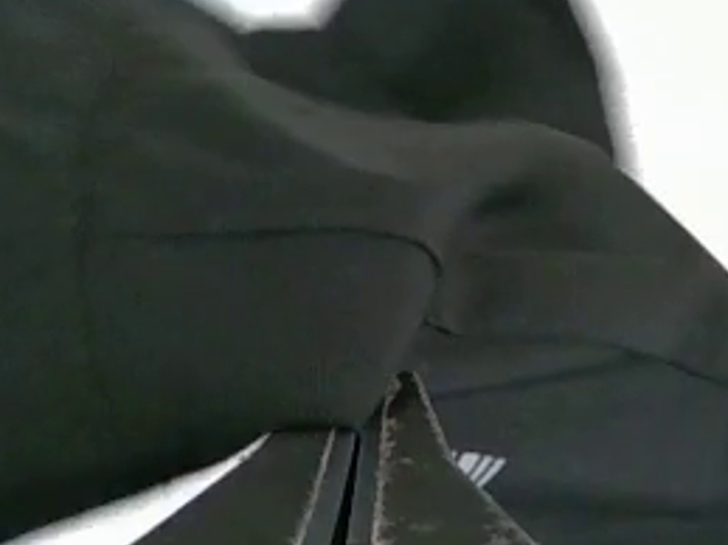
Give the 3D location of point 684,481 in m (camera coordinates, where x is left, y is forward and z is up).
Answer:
(-0.095, 0.324, -0.062)

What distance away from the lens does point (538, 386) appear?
297mm

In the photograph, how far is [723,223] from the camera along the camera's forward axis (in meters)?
0.626

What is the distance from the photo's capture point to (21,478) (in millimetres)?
227

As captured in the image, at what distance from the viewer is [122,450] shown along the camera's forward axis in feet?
0.717

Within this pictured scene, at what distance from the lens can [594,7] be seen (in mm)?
550

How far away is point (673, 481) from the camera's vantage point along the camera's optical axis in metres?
0.322

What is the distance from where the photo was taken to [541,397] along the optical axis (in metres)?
0.298

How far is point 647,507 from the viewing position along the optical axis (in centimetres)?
32.4

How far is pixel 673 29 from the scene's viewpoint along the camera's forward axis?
58.5 cm
